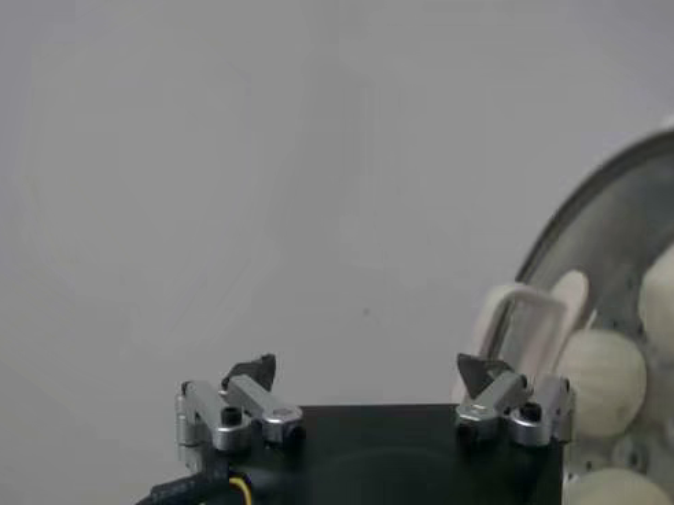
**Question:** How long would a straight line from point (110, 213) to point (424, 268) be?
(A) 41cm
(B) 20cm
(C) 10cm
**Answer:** A

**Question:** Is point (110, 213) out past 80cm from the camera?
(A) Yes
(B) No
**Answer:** B

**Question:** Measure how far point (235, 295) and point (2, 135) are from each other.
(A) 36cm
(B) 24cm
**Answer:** A

